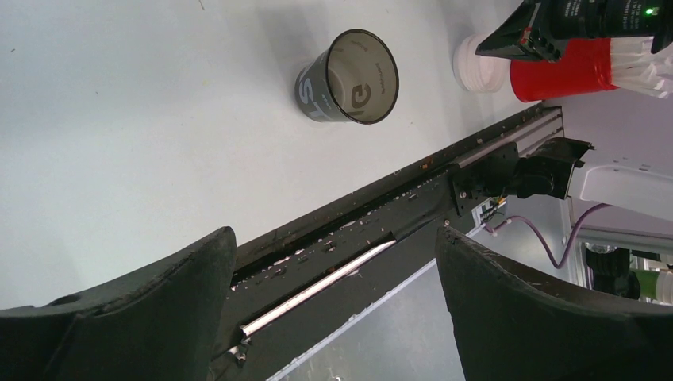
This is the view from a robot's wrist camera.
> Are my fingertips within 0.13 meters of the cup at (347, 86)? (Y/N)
N
